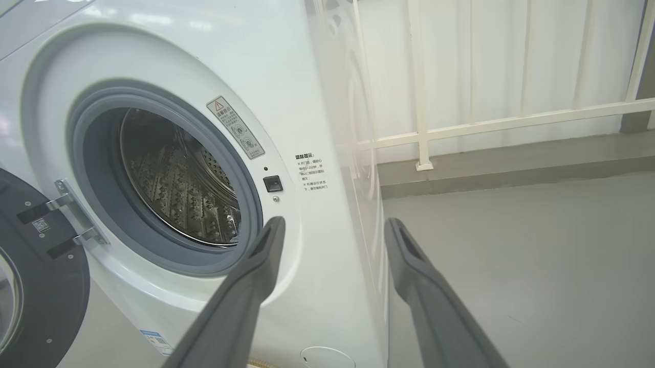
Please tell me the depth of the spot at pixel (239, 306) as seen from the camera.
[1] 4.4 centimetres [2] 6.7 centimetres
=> [2] 6.7 centimetres
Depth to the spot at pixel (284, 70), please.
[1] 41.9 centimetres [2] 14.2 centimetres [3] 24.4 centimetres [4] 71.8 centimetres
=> [3] 24.4 centimetres
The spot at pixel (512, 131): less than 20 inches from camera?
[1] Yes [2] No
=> [2] No
